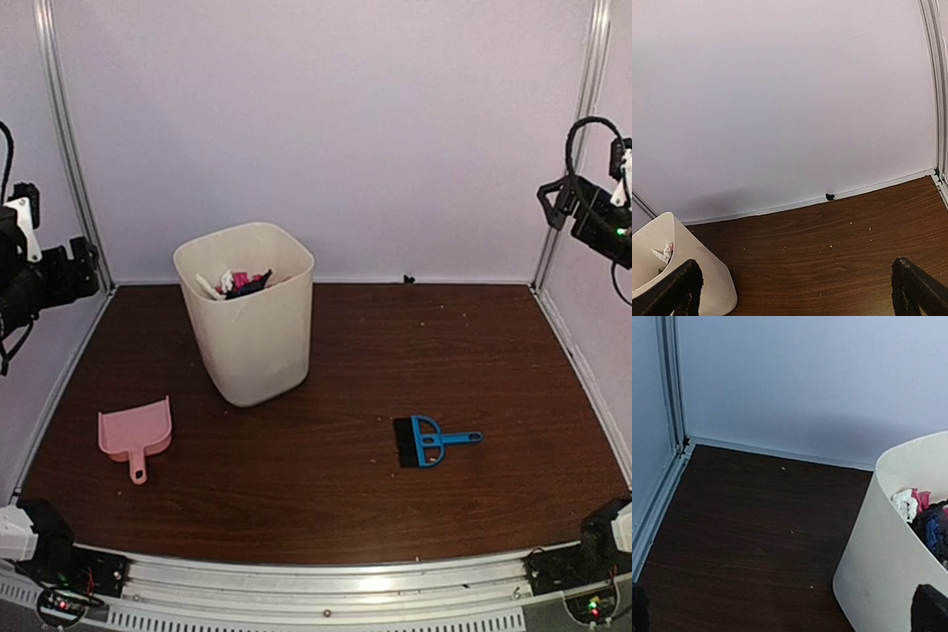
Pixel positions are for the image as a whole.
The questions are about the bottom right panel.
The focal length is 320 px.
Estimate the camera's range to the cream bin near (891, 583). Measure in centimeters. Answer: Approx. 29.5 centimeters.
Relative to the TCP, is the cream bin near (891, 583) off to the right? Answer: Yes.
